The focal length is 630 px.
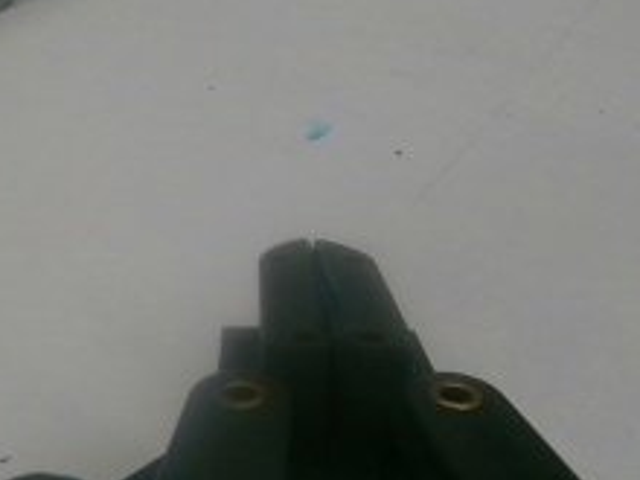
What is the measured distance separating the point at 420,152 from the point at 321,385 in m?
0.15

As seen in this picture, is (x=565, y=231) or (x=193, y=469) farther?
(x=565, y=231)

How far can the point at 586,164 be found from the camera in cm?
21.6

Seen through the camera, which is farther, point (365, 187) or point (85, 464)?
point (365, 187)

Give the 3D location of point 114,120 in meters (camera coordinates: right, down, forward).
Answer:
(-0.076, -0.044, 0.230)

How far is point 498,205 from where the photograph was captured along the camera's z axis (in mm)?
200

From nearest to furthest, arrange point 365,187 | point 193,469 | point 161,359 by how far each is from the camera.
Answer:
point 193,469 < point 161,359 < point 365,187

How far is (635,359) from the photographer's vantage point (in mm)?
160

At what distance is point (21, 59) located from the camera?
0.26 meters

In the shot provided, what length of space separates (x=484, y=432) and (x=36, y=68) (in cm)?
25.2

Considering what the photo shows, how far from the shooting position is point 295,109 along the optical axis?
237 millimetres

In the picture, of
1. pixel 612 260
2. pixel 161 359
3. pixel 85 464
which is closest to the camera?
pixel 85 464

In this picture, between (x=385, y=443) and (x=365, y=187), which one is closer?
(x=385, y=443)

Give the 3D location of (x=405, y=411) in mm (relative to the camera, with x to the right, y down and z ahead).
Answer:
(10, 20, 72)

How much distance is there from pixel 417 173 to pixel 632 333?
8.0cm

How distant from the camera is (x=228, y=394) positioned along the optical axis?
74 millimetres

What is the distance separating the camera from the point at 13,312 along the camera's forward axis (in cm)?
16.3

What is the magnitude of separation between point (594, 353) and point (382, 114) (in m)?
0.11

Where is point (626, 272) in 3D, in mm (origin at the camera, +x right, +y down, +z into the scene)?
(84, 9, 181)

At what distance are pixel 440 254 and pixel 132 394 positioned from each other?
0.09m

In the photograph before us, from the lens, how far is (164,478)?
0.193ft

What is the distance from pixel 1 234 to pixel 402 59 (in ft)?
0.55

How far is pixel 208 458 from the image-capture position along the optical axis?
0.203 feet
